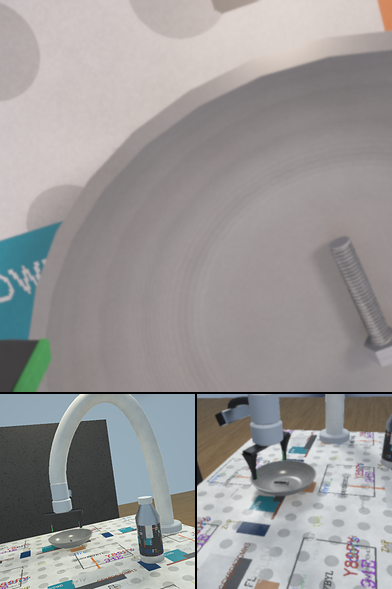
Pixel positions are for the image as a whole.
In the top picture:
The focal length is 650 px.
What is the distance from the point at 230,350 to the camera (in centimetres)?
15.2

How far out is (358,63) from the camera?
0.349 ft

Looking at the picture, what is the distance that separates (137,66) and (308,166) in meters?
0.041

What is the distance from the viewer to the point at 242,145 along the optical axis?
12.6 cm

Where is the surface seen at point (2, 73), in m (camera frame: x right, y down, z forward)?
(-0.039, -0.025, 0.138)

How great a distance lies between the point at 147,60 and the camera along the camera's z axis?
0.439 feet

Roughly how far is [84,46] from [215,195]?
0.131 ft

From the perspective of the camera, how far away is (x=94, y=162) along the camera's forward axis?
14.3cm

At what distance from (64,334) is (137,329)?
0.74 inches

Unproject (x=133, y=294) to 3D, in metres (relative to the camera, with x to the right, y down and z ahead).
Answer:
(-0.013, 0.021, 0.140)

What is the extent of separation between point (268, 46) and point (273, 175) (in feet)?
0.086

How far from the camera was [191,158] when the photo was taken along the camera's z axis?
123 mm

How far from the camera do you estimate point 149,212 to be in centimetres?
12.9

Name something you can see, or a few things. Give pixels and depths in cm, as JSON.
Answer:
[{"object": "bolt", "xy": [368, 308], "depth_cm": 13.9}, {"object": "bowl", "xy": [312, 165], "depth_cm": 13.3}]

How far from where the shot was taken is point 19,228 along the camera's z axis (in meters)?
0.150
